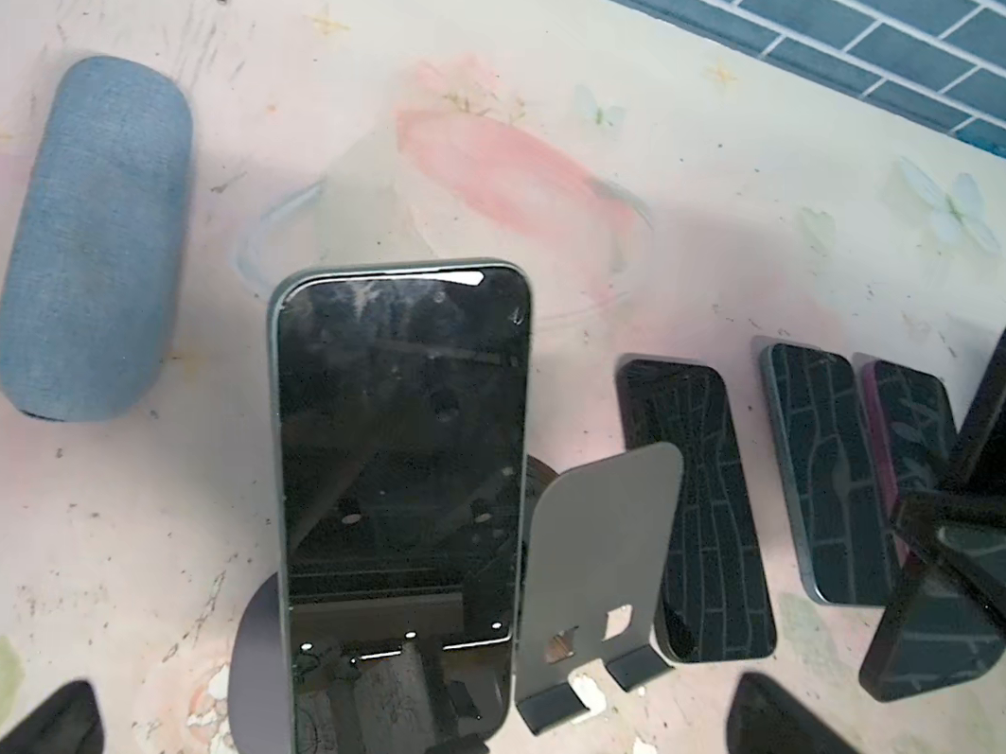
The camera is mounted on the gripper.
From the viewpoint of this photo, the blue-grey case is 25.9 cm away.
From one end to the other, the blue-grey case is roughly 15.9 cm.
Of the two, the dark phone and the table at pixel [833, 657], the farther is the table.
